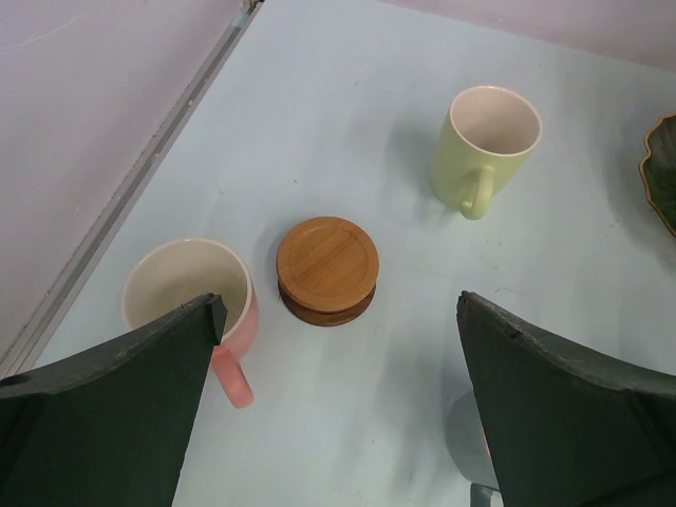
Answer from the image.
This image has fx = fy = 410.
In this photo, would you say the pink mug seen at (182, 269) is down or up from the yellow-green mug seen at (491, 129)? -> down
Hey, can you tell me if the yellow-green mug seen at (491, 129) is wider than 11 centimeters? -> no
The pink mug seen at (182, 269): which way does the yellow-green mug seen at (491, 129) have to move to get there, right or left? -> left
